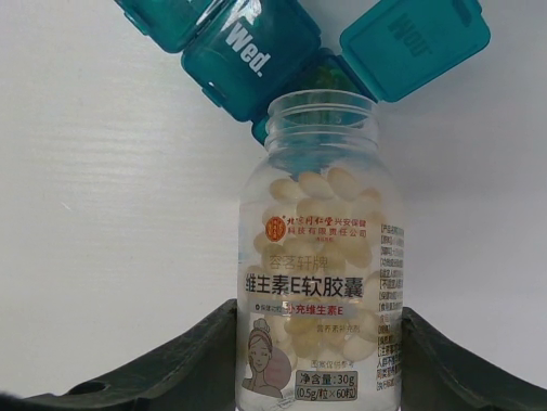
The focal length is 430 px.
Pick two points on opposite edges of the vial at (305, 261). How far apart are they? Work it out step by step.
Actual span ≈ 4.6 cm
Edge pixels: (239, 260), (402, 264)
Span in the image = √((402 - 239)² + (264 - 260)²) = 163 px
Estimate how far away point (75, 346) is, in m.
0.225
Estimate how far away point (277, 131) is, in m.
0.121
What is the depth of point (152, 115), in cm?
16.2
